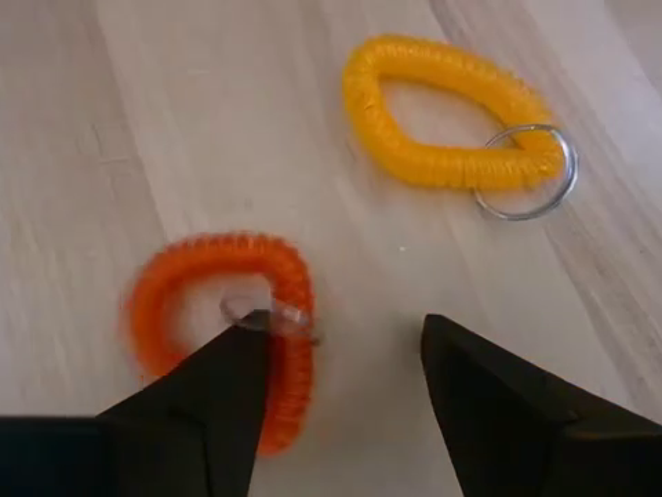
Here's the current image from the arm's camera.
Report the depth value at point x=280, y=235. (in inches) 4.3 in.
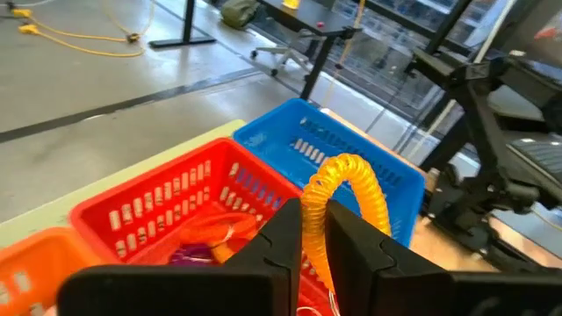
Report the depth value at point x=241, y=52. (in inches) 87.2 in.
